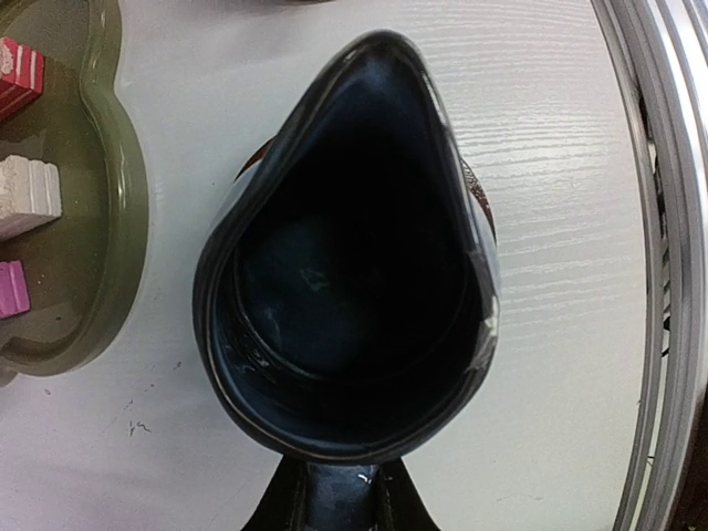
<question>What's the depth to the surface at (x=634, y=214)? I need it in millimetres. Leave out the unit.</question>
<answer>146</answer>
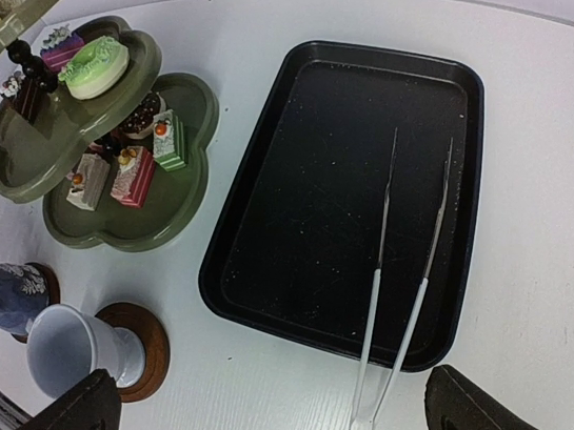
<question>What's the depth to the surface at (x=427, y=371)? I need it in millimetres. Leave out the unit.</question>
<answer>289</answer>
